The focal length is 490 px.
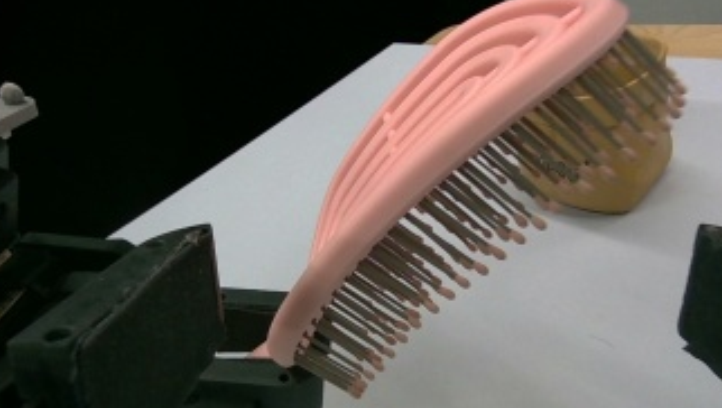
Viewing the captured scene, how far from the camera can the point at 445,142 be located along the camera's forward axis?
0.281 ft

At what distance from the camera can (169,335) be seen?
0.078m

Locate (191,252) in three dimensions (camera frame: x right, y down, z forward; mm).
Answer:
(-28, 8, 85)

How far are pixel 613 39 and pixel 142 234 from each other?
473 millimetres

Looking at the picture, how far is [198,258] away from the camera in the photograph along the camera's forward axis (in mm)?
87

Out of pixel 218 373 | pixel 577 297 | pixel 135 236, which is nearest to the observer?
pixel 218 373

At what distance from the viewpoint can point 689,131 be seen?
28.4 centimetres

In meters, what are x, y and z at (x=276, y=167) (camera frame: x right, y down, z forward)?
(-0.080, -0.036, 0.480)

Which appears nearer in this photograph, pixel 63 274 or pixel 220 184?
pixel 63 274

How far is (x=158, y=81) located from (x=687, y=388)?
42.96 inches

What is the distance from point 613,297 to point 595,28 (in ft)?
0.570

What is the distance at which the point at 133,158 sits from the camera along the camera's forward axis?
3.527 feet

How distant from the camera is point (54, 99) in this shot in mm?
945

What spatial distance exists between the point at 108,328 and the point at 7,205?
0.116m

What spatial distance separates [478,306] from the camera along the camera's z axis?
0.250 m

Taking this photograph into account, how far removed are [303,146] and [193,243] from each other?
1.357ft

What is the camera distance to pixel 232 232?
16.42 inches

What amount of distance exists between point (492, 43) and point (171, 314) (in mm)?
88

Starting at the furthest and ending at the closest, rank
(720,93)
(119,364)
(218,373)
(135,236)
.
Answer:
(135,236), (720,93), (218,373), (119,364)

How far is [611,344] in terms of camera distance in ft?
0.666

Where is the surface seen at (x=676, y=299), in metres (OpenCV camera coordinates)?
(0.141, 0.043, 0.206)

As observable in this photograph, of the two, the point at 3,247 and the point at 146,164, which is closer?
the point at 3,247

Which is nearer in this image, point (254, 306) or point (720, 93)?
point (254, 306)
